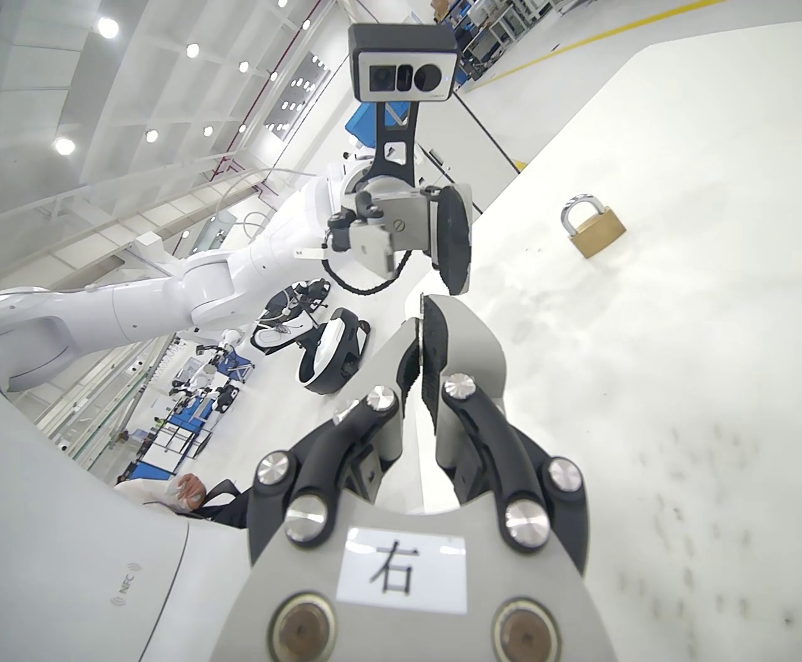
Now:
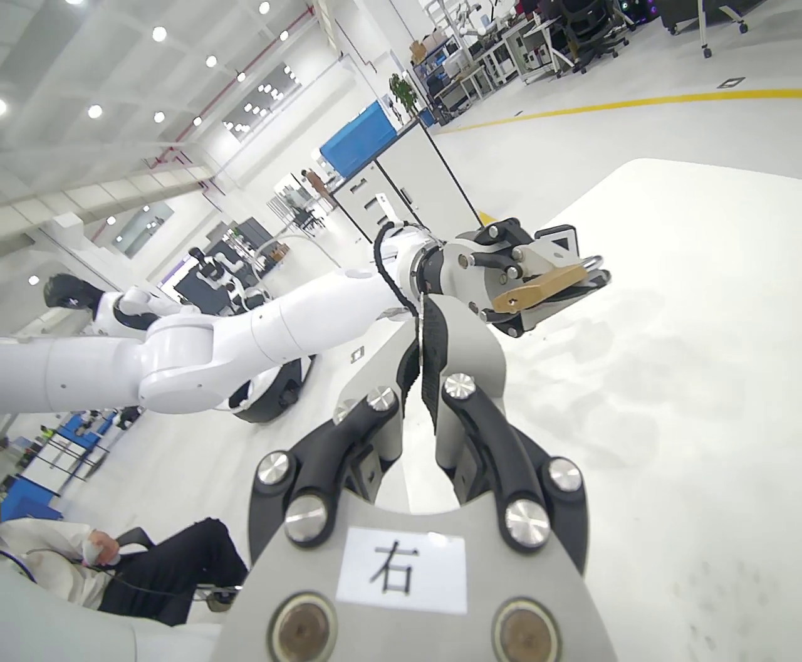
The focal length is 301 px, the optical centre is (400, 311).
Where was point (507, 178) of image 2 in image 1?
[550, 119]
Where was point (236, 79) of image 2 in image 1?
[269, 80]
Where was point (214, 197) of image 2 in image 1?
[269, 198]
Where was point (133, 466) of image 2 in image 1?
[230, 442]
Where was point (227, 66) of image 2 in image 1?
[259, 68]
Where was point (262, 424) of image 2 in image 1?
[330, 395]
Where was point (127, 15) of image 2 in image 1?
[162, 40]
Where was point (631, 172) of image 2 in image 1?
[636, 64]
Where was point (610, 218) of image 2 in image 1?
[611, 117]
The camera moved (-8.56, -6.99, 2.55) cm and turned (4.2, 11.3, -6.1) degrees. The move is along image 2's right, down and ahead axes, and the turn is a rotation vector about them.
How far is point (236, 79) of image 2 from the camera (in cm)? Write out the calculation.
Match in image 1: (269, 80)
Lens distortion: too large to triangulate
Estimated depth: about 503.5 cm
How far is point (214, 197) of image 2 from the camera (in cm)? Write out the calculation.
Match in image 1: (269, 198)
Lens distortion: small
Corrected for the turn = (269, 198) rotated by (-4.2, -11.3, 6.1) degrees = (209, 194)
Parallax in x = 209 - 214 = -5 px, too small to triangulate
Estimated depth: about 550.0 cm
